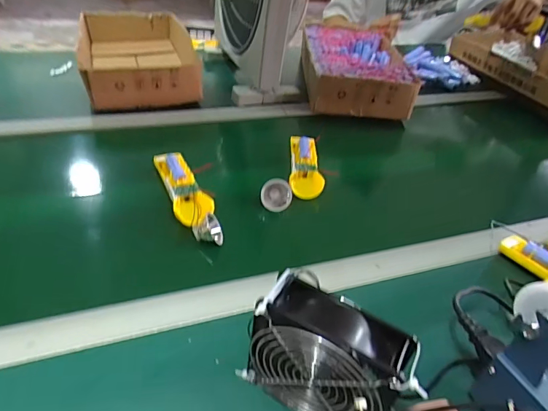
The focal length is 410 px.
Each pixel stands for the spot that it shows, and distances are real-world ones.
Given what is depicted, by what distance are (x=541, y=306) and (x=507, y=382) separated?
7.2 centimetres

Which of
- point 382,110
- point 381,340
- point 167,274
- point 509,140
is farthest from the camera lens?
point 509,140

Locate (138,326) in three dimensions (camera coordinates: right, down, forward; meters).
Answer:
(-0.140, 0.125, 0.418)

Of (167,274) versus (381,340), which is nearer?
(381,340)

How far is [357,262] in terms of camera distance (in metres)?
0.531

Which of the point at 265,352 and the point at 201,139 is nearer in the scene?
the point at 265,352

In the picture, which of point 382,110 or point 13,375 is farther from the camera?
point 382,110

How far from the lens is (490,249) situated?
0.549 meters

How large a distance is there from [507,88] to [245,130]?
66.0 cm

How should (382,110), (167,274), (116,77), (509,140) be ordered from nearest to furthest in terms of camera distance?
(116,77) < (382,110) < (167,274) < (509,140)

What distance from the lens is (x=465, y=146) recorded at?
128.8 cm

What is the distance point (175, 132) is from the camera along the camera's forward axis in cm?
112.4

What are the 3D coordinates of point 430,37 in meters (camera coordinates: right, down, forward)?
(0.509, -0.547, 1.326)

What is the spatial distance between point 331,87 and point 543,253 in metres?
0.461

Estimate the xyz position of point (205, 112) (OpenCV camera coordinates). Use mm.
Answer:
(-132, -180, 789)

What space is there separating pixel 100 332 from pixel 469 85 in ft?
3.233

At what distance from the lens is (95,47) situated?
0.971m

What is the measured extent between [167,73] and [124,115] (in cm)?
11.5

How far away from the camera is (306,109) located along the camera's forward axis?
0.844m

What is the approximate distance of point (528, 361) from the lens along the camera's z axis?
33.3 cm

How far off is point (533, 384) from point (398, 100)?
0.592 metres

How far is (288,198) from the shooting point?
0.593 meters

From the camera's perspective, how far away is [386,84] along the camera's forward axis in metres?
0.788
